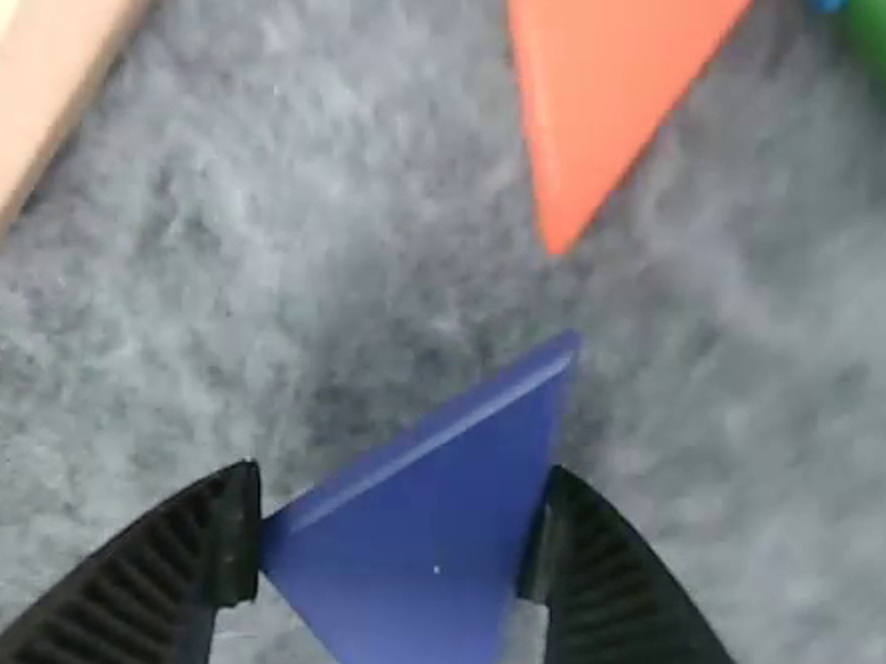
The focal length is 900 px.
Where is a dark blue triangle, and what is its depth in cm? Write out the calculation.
Location: (429, 563)
Endpoints: (292, 501), (523, 567)
Apparent size = √((523 − 292)² + (567 − 501)²) = 240 px
True size ≈ 3.1 cm
Distance from the camera = focal length × true size / apparent size = 900 × 3.1 / 240 = 11.6 cm
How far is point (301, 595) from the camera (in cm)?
11.7
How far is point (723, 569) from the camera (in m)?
0.135
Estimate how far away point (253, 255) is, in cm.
11.8
